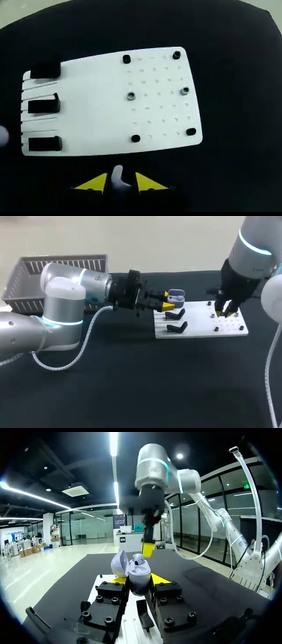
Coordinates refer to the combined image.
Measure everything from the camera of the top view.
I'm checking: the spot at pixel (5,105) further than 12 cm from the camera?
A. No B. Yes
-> B
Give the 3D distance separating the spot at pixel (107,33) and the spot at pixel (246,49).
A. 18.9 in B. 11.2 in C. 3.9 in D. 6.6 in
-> B
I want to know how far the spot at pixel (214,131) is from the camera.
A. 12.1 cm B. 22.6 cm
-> B
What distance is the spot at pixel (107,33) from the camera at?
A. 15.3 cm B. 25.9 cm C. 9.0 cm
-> B
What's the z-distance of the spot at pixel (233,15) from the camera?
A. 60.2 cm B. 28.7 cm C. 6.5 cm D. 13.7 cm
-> B
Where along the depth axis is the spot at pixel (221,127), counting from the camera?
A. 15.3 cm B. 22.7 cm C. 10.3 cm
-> B
